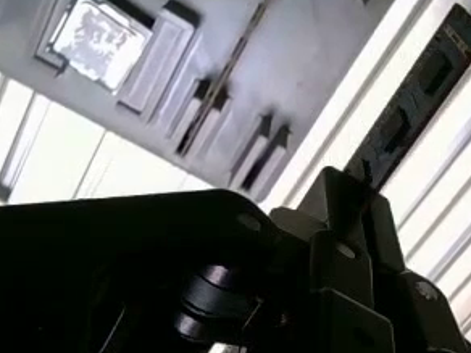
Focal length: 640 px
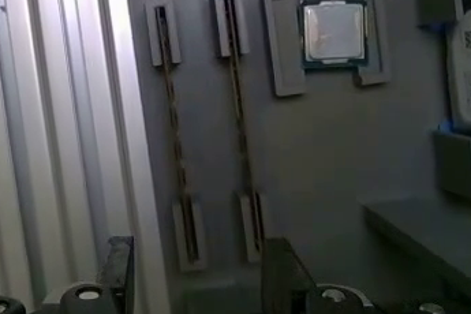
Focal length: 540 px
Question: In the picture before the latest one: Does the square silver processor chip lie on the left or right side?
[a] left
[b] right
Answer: a

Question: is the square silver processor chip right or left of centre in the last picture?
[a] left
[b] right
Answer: b

